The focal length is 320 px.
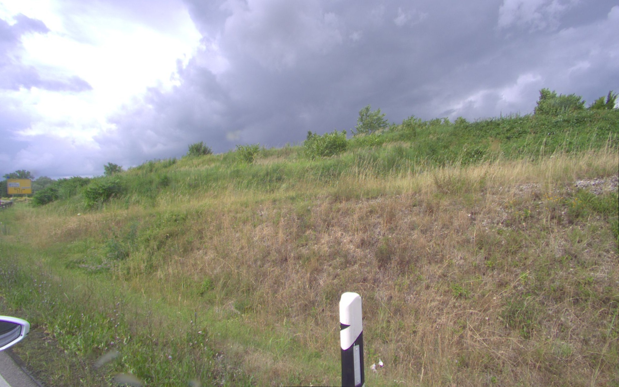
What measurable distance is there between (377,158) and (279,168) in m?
5.40

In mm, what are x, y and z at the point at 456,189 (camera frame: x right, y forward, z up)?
(3096, 6703, 198)

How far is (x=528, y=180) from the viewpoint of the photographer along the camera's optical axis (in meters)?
6.42

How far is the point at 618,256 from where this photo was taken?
425cm

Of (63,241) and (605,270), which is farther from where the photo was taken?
(63,241)

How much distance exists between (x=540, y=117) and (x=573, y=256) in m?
18.1

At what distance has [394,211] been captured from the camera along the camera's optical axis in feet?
21.6

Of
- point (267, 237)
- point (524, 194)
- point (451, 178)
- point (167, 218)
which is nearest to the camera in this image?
point (524, 194)

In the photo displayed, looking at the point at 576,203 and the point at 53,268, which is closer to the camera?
the point at 576,203

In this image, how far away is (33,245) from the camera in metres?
11.6

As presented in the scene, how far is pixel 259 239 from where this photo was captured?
25.3 ft

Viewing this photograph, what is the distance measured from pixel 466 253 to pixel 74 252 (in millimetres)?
10875

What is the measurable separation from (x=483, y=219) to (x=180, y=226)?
319 inches

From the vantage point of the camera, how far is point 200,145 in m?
54.7

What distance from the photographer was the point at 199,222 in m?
9.54

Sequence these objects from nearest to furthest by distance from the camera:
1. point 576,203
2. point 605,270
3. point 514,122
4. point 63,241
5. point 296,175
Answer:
point 605,270, point 576,203, point 63,241, point 296,175, point 514,122

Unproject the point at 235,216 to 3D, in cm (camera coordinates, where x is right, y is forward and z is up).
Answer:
(-212, 907, -46)

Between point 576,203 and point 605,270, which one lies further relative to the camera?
point 576,203

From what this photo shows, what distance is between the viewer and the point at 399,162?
48.2ft

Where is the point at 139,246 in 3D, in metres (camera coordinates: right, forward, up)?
(-4.84, 8.99, -1.29)

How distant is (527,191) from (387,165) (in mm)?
9186

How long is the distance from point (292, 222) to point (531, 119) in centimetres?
1824

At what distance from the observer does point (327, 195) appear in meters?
8.68
